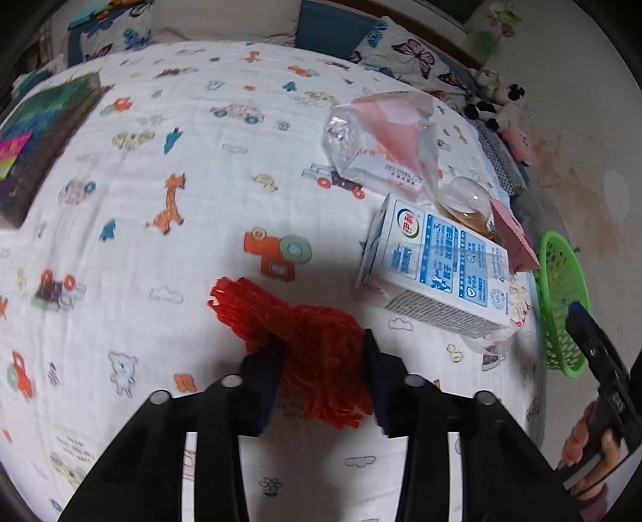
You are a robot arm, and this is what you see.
Q: Give the 3D distance separating the spot at pixel (141, 153) and the spot at pixel (202, 395). I need it in mm. Digits only.
A: 198
Q: Estimate how far from the lens the spot at pixel (454, 456) is. I need it in mm. Digits only.
A: 142
Q: Looking at this photo, would you say the spot at pixel (176, 302) is nearer to the camera than the spot at pixel (487, 179)? True or false?
A: true
Q: Identify whichever of the spot at pixel (202, 395) and the spot at pixel (182, 179) lies farther from the camera.
A: spot at pixel (182, 179)
Q: Could you check if the spot at pixel (195, 405) is closer to the camera than 100 mm? True or false?
A: true
